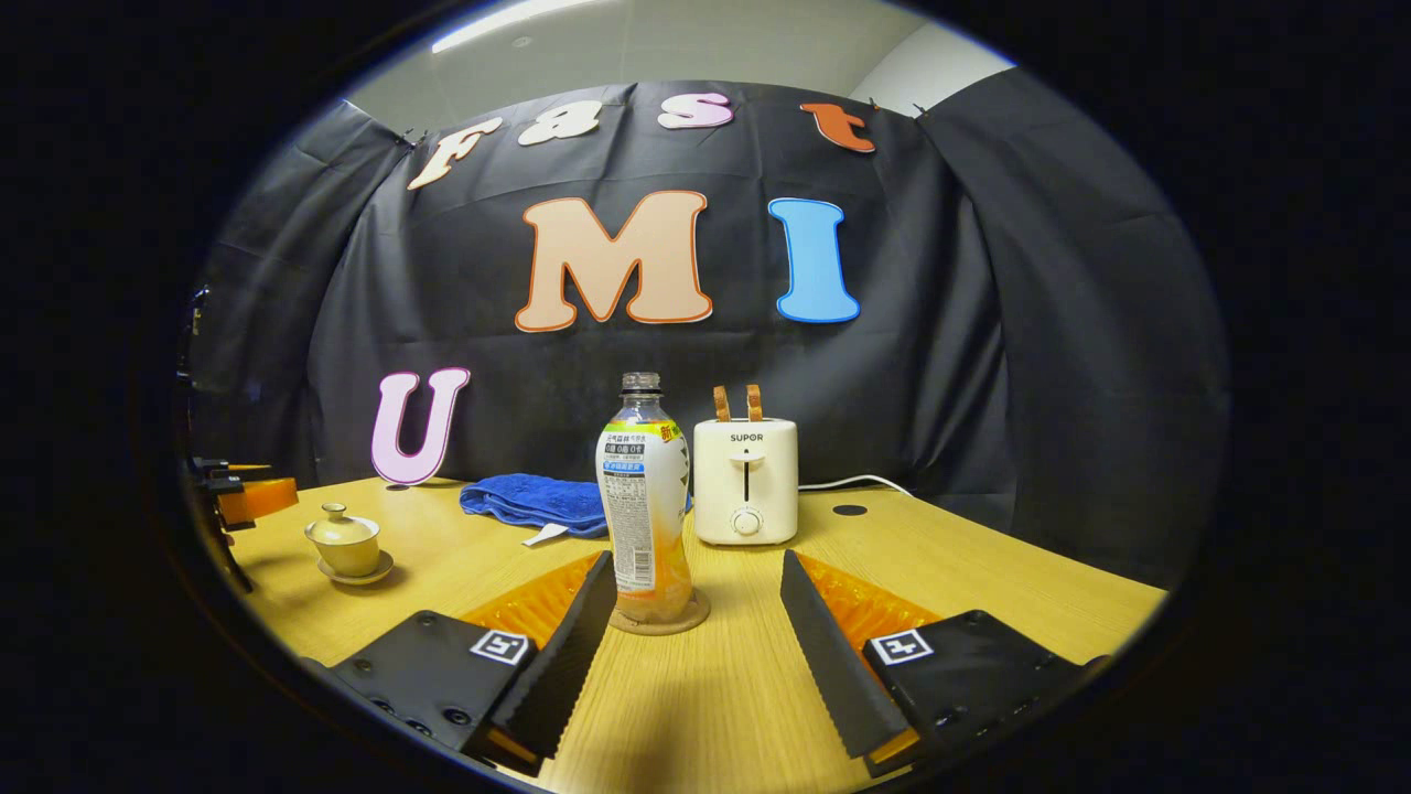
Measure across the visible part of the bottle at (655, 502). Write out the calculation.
Real span ≈ 5.5 cm
Edge pixels: (604, 507), (688, 500)
Span in pixels = sqrt((688 - 604)^2 + (507 - 500)^2) = 84 px
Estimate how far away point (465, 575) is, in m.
0.261
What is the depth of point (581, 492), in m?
0.554
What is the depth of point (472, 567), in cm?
28.1
